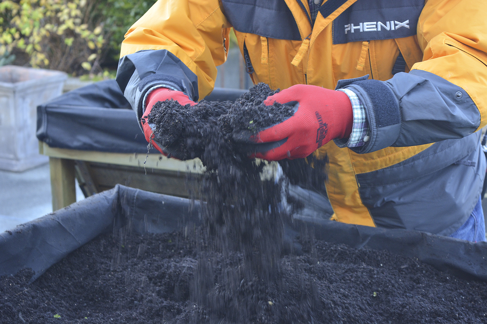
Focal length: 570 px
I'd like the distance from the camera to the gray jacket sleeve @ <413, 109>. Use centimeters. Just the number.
90.3
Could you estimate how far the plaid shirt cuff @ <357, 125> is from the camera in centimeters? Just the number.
91.6
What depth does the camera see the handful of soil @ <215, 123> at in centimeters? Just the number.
93.8
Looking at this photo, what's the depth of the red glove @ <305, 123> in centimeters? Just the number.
88.6
